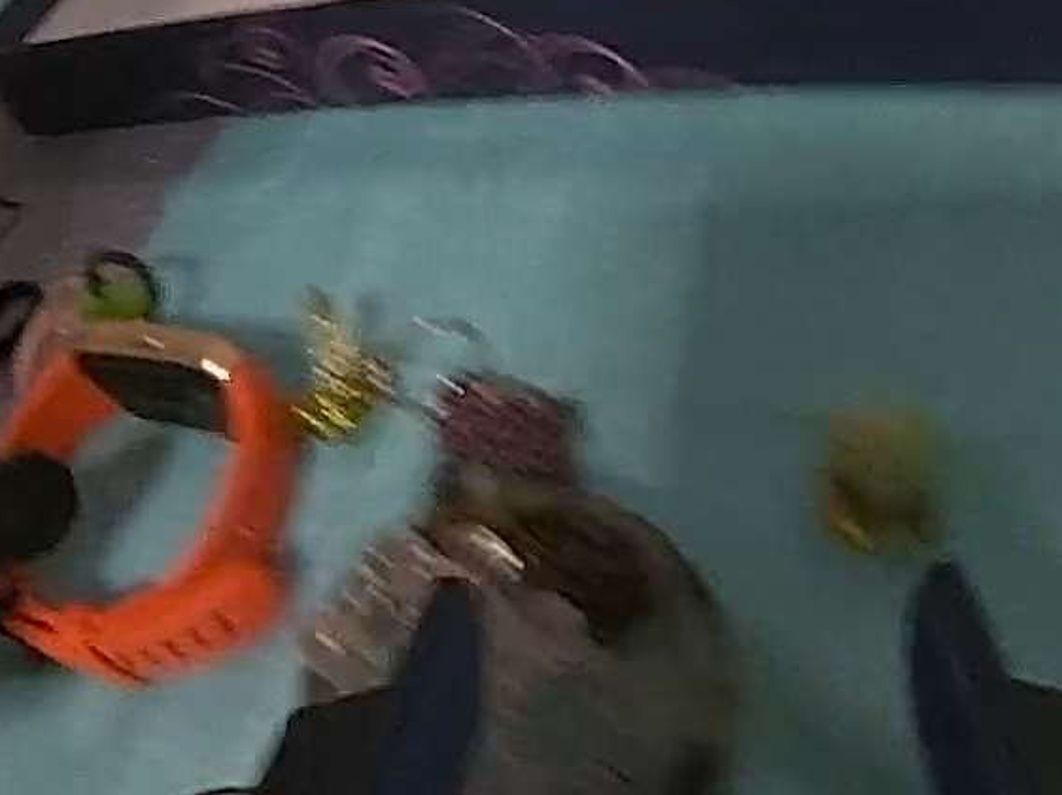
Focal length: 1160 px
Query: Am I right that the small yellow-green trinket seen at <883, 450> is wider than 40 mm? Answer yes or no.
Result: no
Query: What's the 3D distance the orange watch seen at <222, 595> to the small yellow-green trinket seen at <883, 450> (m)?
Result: 0.10 m
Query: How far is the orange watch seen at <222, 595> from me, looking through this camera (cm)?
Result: 16 cm
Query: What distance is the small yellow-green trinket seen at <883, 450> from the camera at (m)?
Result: 0.15 m
